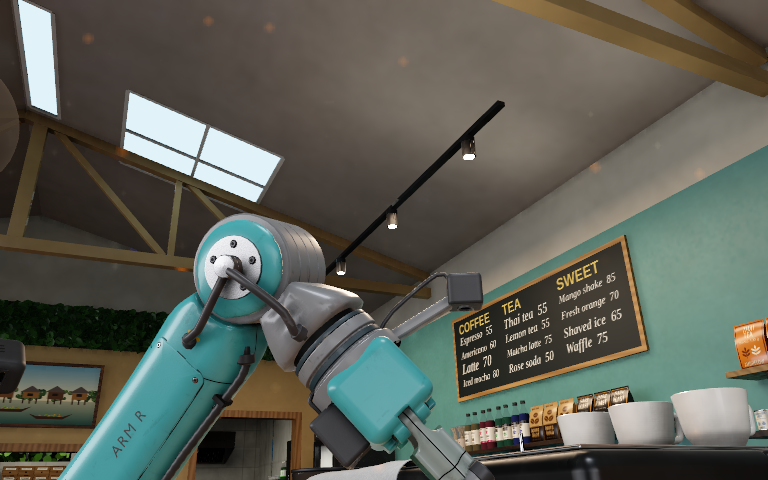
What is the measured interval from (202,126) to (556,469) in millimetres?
4231

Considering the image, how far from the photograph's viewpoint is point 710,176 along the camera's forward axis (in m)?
3.03

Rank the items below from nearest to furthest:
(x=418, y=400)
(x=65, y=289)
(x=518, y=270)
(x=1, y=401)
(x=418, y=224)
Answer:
(x=418, y=400)
(x=518, y=270)
(x=418, y=224)
(x=1, y=401)
(x=65, y=289)

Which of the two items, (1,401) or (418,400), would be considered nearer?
(418,400)

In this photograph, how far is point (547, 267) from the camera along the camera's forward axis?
4088mm

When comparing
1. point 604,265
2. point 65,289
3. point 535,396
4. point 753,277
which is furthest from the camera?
point 65,289

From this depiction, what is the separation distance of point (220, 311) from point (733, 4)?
3.07m

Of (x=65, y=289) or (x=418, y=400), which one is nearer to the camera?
(x=418, y=400)

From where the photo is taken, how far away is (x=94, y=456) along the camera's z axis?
42.3 centimetres

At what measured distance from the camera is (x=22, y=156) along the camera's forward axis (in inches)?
204.82

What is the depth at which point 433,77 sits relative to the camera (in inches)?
136.37

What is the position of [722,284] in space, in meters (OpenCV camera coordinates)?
(1.638, 0.215, 2.885)

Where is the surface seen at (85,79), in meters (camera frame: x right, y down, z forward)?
(-2.076, -1.116, 4.147)

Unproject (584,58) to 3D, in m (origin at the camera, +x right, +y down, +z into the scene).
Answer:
(1.052, -0.953, 3.129)

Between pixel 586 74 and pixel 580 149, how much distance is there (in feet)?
2.06

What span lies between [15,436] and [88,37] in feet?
12.66

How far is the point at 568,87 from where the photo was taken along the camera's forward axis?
332.2 cm

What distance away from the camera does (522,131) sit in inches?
145.79

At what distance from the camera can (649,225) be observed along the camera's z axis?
3.34m

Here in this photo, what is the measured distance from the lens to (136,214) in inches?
229.35

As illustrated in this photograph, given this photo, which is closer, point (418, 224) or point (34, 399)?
point (418, 224)

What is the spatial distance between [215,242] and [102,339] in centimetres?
635.9

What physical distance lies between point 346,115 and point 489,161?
3.299 feet
